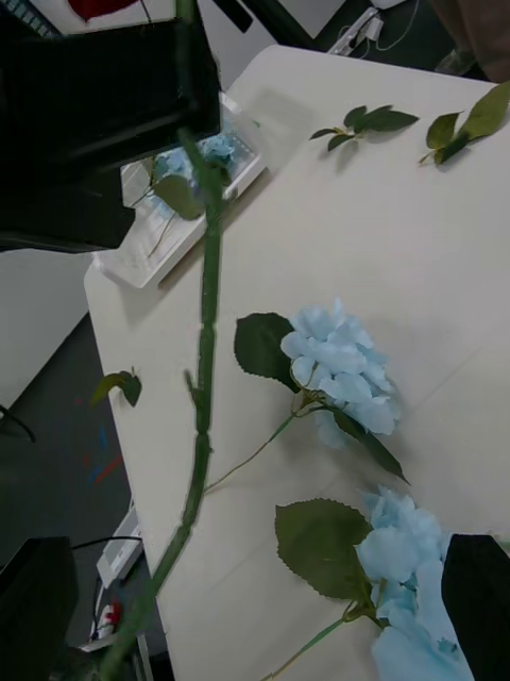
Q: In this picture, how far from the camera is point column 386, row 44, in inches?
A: 77.5in
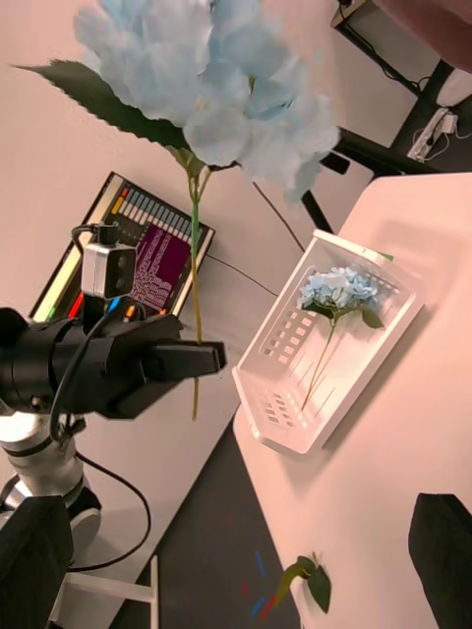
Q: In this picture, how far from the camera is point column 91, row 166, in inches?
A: 79.5in
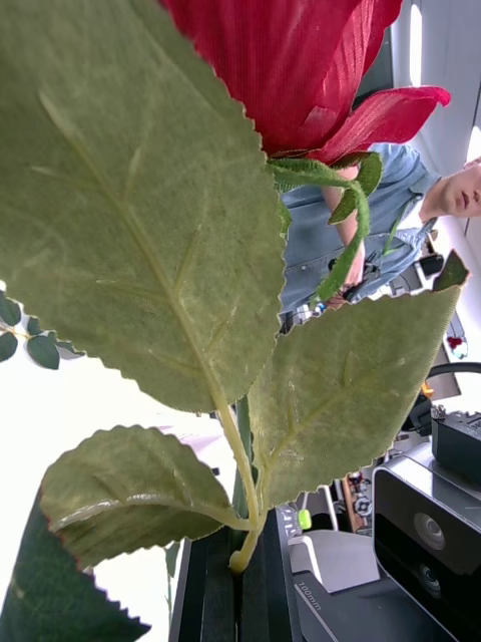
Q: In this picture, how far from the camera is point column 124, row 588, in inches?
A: 20.4in
